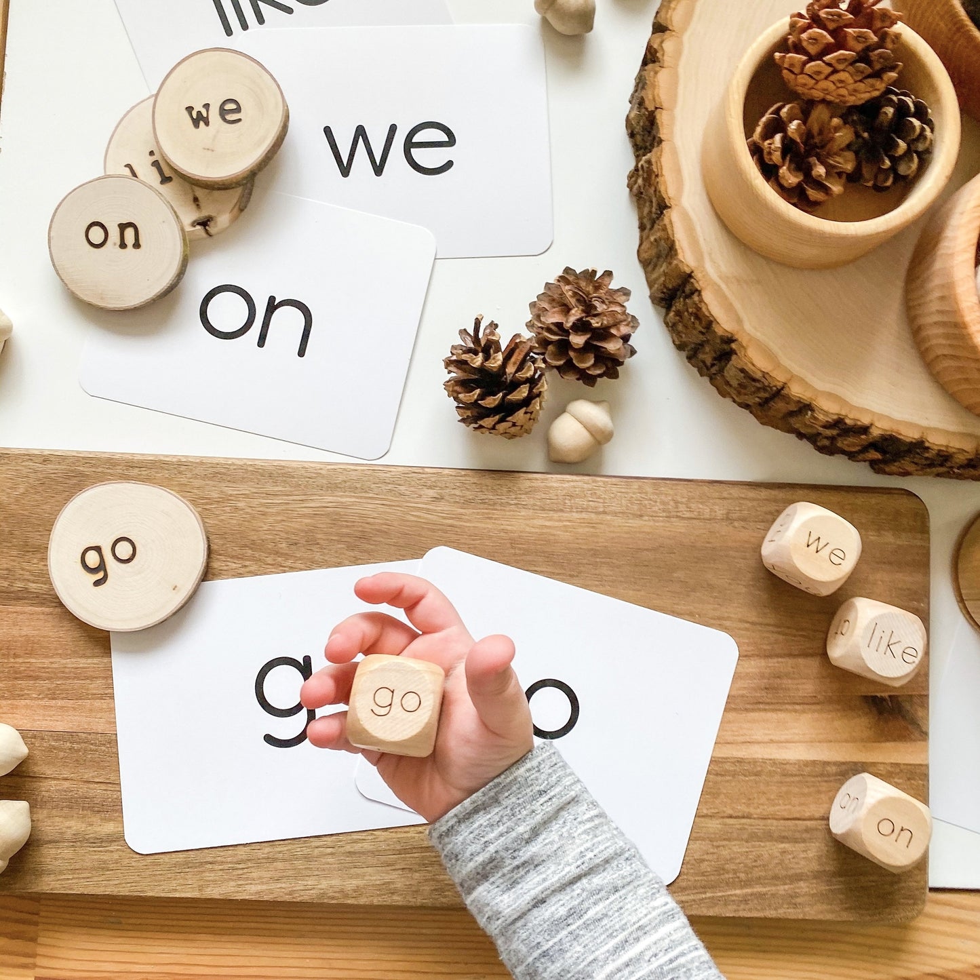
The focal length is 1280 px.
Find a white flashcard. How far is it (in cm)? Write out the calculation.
Position in the image: (605, 692)
Edges: (447, 548), (700, 795)
Size in pixels = sqrt((700 - 447)^2 + (795 - 548)^2) = 354 px
Physical size: about 13.8 cm
Depth = focal length * physical size / size in pixels = 1280 * 13.8 / 354 = 49.9 cm
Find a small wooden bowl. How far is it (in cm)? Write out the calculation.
Position in the image: (841, 213)
Edges: (706, 185), (958, 138)
Size in pixels = sqrt((958 - 706)^2 + (185 - 138)^2) = 256 px
Physical size: about 9.1 cm
Depth = focal length * physical size / size in pixels = 1280 * 9.1 / 256 = 45.5 cm
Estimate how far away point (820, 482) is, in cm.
51.9
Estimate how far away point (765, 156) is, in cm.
45.5
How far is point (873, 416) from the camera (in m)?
0.478
